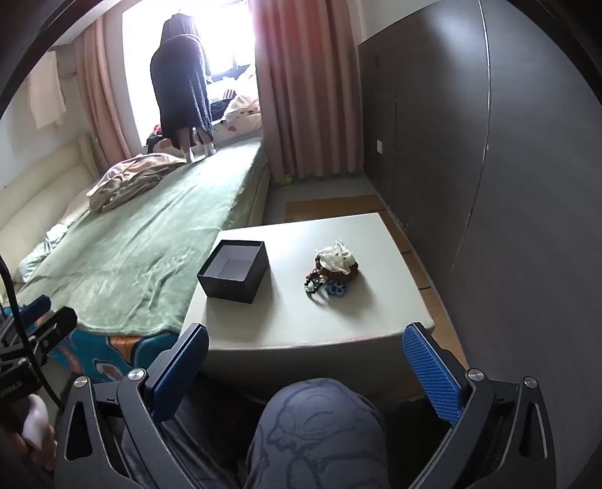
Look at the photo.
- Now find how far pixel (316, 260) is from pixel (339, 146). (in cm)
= 159.3
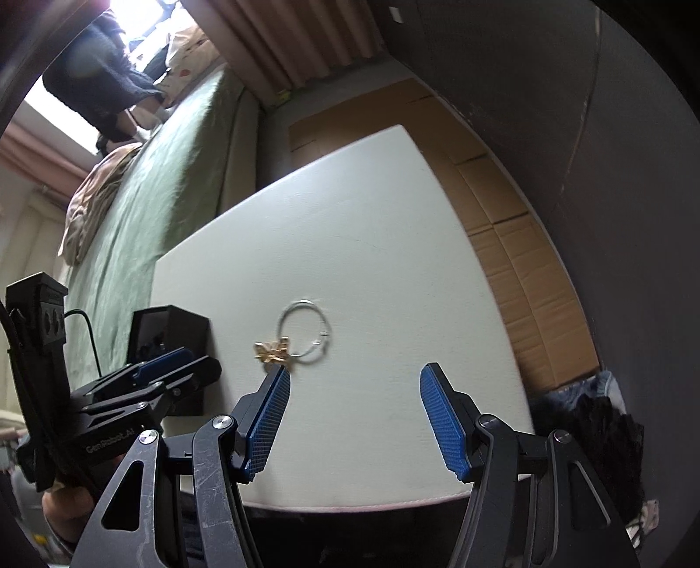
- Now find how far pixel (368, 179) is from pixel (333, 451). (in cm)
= 25.4
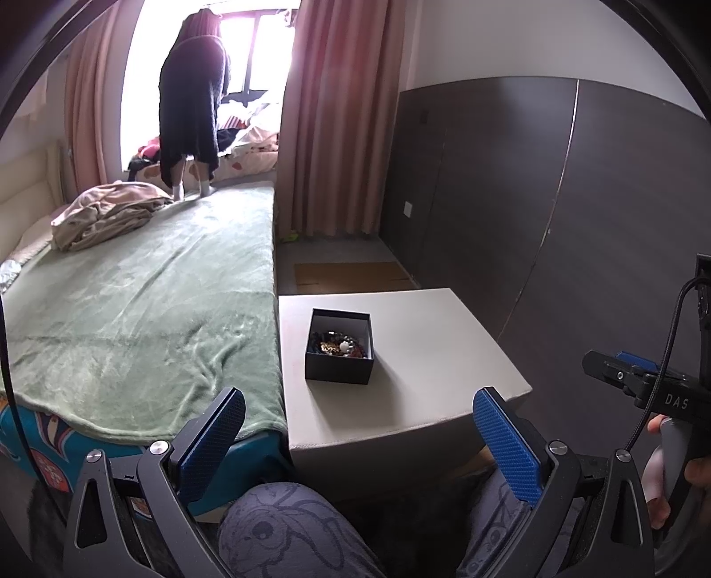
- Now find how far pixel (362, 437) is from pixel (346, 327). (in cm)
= 21.1
